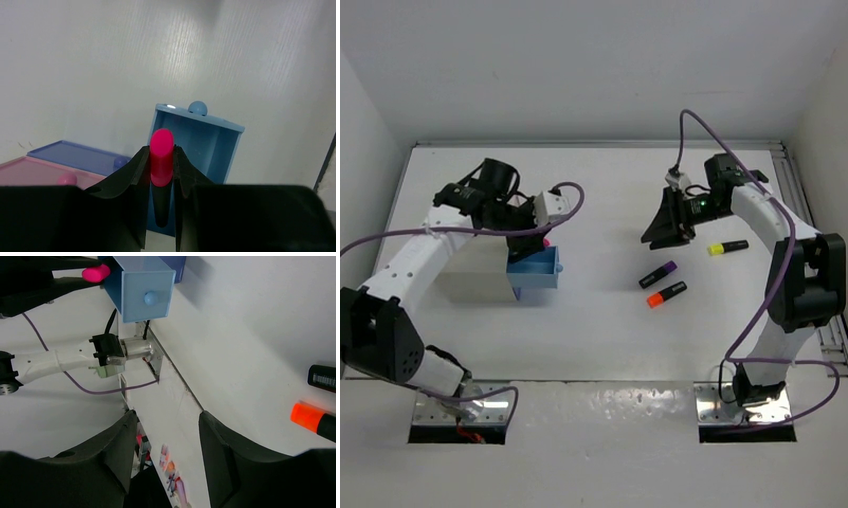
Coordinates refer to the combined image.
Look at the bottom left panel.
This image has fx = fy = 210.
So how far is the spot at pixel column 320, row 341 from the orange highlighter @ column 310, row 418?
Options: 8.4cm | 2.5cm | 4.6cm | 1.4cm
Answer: 8.4cm
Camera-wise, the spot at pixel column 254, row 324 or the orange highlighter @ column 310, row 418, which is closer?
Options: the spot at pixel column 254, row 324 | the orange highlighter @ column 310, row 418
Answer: the orange highlighter @ column 310, row 418
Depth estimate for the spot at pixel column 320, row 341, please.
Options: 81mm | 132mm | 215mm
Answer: 215mm
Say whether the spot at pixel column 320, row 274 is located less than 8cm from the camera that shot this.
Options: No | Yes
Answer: No
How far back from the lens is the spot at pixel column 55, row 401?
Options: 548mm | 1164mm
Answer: 1164mm
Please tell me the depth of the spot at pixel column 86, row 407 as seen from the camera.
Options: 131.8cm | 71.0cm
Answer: 131.8cm
